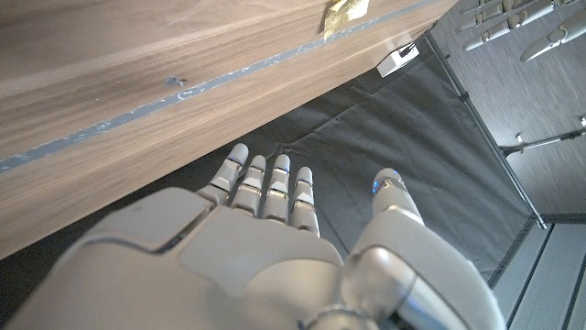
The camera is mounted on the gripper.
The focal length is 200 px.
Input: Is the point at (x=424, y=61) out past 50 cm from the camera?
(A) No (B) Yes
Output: (B)
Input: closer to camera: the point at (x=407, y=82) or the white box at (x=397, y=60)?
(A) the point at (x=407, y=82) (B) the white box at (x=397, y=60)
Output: (B)
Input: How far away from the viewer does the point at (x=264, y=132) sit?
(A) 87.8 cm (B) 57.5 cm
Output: (B)
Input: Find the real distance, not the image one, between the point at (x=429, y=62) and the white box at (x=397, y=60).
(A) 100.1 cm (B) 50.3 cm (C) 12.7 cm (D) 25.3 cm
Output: (D)
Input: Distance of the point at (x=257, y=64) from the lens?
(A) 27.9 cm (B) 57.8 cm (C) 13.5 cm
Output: (A)
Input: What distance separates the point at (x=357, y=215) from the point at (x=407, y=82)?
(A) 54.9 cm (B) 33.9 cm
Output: (A)
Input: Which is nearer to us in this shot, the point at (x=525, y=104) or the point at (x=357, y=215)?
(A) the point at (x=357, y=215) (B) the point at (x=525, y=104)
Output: (A)
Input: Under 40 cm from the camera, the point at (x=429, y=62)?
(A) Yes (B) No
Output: (B)
